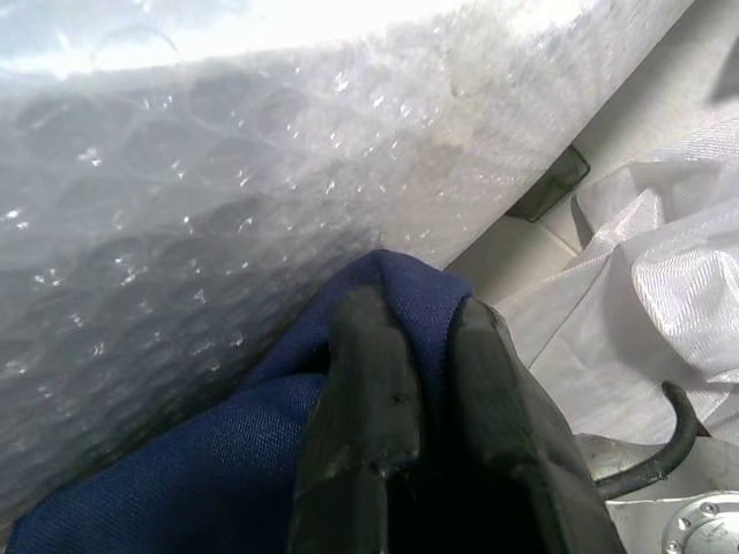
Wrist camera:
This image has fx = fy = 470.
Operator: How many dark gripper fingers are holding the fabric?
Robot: Two
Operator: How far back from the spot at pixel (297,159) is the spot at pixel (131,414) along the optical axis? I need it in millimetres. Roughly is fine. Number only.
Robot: 26
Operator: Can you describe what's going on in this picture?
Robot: Two dark gripper fingers are pinching a fold of navy blue fabric. A large sheet of clear bubble wrap fills the upper left, and shiny white fabric lies on the right. A light-coloured floor shows in the gap between them.
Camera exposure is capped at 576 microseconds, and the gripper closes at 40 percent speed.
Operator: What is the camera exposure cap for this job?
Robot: 576 microseconds
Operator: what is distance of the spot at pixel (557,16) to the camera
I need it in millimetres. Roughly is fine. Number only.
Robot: 110
